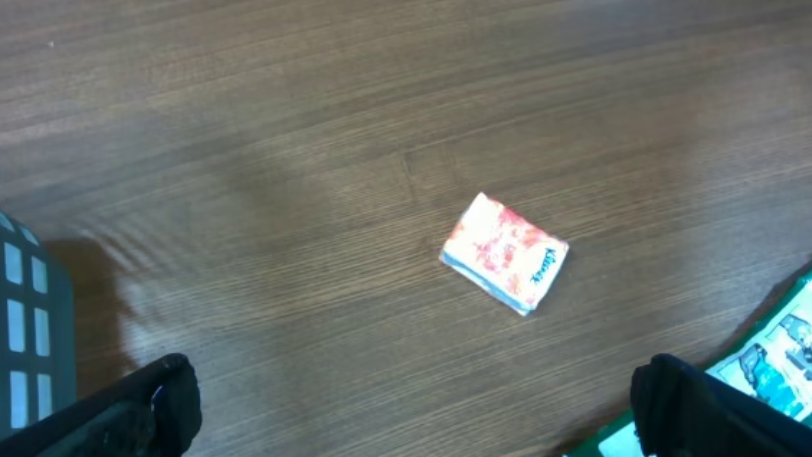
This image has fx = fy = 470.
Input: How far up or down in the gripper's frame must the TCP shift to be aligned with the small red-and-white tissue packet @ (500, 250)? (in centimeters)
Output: Down: 8.9 cm
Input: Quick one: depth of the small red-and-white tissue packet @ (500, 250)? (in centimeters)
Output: 31.6 cm
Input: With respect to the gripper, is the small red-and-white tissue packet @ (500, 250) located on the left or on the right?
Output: Right
